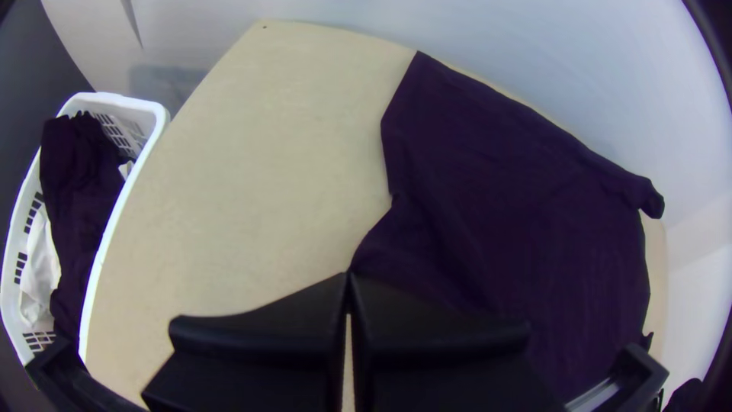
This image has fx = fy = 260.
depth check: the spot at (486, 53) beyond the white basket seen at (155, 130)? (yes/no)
yes
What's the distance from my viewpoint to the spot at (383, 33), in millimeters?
approx. 345 millimeters
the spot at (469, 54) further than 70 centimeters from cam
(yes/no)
no
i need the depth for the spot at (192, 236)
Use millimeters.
approx. 225 millimeters
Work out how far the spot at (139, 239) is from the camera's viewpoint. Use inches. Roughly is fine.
approx. 9 inches
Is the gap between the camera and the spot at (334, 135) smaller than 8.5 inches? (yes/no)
no
